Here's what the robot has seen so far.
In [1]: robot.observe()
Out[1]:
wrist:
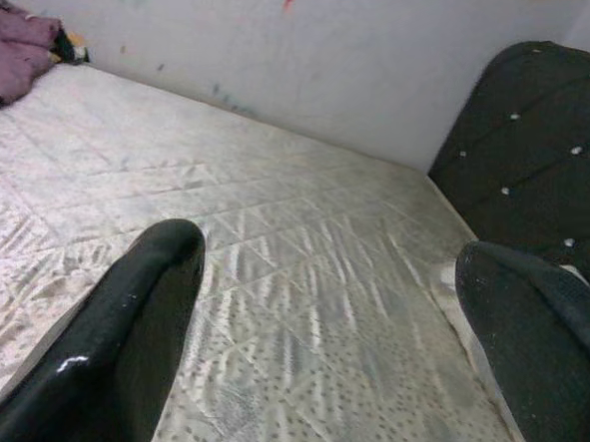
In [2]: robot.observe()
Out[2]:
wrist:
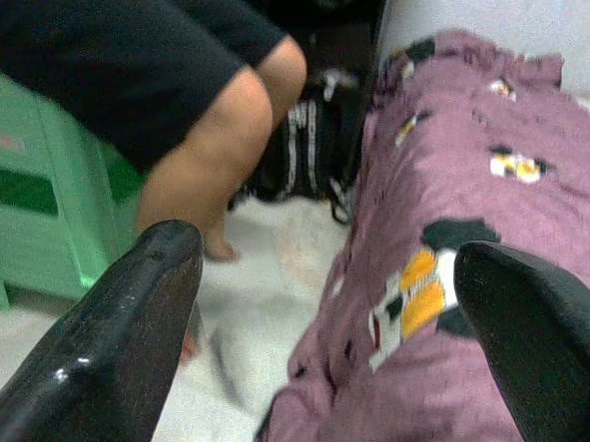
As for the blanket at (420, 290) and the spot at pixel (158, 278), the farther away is the blanket at (420, 290).
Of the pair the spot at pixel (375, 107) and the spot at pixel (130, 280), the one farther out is the spot at pixel (375, 107).
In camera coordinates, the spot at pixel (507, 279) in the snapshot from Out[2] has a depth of 8 centimetres.
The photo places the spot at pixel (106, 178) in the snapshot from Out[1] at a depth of 84 centimetres.
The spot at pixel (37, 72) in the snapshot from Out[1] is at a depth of 112 centimetres.
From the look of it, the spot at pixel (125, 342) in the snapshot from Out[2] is 6 centimetres from the camera.
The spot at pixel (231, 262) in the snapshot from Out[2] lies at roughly 110 centimetres from the camera.
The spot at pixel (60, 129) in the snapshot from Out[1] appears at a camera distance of 95 centimetres.
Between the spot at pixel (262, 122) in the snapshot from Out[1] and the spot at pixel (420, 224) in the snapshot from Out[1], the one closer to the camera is the spot at pixel (420, 224) in the snapshot from Out[1].
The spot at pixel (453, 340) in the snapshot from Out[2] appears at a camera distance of 40 centimetres.
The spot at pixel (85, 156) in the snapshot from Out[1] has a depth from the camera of 89 centimetres.
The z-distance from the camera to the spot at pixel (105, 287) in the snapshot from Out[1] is 7 centimetres.
